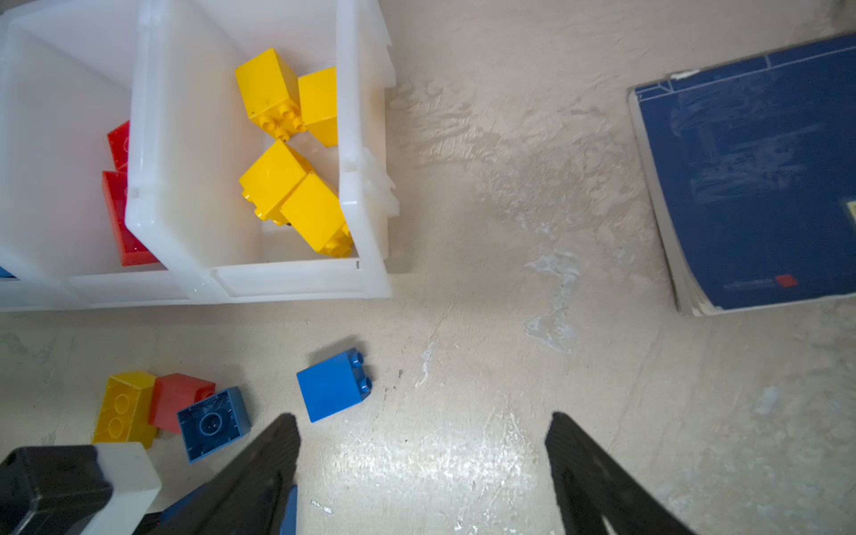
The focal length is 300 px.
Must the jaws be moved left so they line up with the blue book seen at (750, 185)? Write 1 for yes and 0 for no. 0
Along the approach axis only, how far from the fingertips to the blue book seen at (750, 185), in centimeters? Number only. 9.8
